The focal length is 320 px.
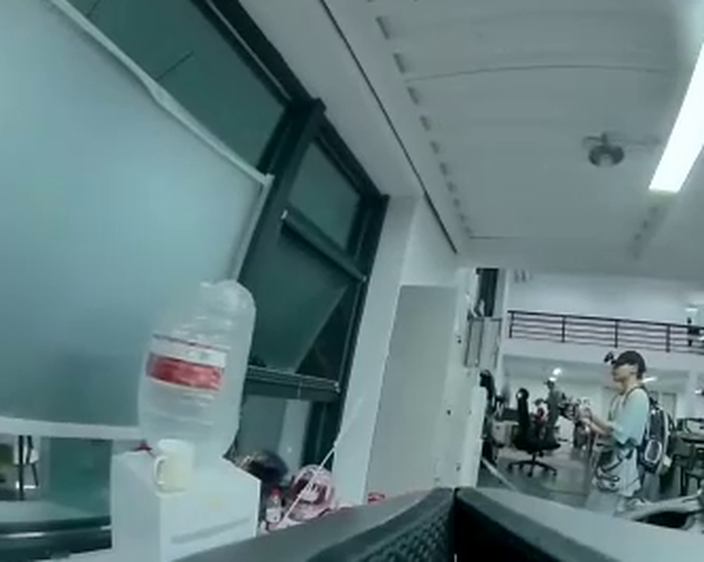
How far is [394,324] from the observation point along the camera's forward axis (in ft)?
6.764

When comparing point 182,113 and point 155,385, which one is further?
point 182,113

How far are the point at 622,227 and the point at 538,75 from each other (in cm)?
170.5

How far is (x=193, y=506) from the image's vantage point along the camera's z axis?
1.961 feet

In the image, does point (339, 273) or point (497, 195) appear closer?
point (339, 273)

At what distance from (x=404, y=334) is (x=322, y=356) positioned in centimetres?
58.1

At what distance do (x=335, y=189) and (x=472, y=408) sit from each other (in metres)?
2.019

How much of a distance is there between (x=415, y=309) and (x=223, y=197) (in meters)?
1.255

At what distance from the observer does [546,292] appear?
4.422 meters

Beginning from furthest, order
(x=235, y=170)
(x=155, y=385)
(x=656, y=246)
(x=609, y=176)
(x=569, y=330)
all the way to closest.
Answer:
(x=569, y=330) → (x=656, y=246) → (x=609, y=176) → (x=235, y=170) → (x=155, y=385)

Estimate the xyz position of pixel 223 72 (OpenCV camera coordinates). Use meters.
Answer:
(-0.645, -0.984, 1.457)

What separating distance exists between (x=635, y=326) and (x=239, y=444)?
5146 mm

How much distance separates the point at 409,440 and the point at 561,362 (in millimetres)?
3460

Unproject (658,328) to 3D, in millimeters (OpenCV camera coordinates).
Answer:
(4431, 536, 3280)

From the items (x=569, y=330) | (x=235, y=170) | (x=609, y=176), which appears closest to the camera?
(x=235, y=170)

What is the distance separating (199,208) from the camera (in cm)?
136.7

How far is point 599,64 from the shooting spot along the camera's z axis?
3.989 feet

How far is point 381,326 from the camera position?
6.867 feet

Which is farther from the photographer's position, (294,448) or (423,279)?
(423,279)

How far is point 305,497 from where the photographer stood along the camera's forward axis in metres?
1.480

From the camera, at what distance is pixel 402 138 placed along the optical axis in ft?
6.642

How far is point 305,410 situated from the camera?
6.892 feet

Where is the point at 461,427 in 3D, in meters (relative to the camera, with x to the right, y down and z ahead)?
(0.757, 1.055, 2.034)
